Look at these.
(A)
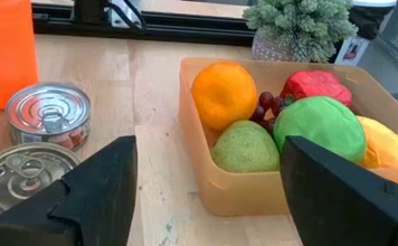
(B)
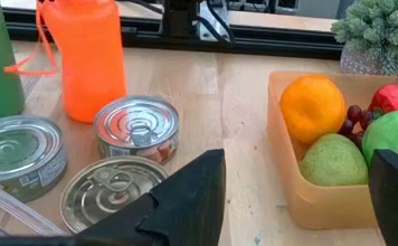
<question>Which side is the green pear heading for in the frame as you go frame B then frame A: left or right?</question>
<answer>left</answer>
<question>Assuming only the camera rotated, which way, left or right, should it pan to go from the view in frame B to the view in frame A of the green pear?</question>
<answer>right</answer>
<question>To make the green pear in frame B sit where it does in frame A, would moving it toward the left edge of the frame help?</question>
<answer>yes</answer>
